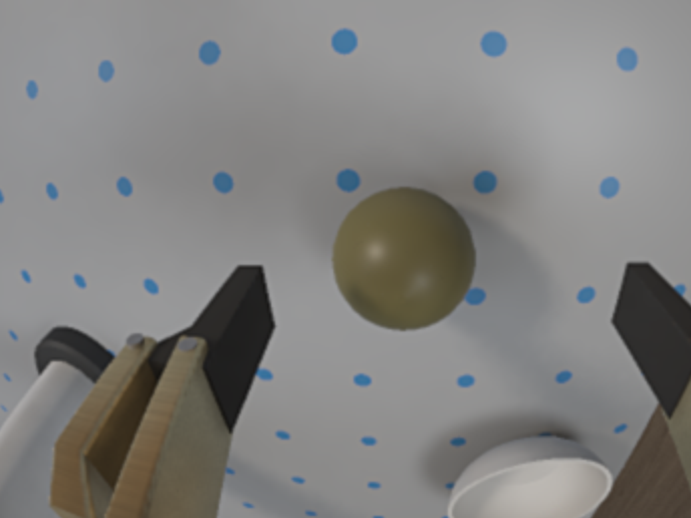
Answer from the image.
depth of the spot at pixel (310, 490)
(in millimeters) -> 318 mm
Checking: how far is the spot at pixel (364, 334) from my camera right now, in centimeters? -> 22.7 cm
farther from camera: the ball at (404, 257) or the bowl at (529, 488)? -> the bowl
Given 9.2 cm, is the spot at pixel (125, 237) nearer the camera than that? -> no
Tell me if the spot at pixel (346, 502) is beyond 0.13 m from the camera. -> yes
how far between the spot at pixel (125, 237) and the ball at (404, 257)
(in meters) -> 0.164 m
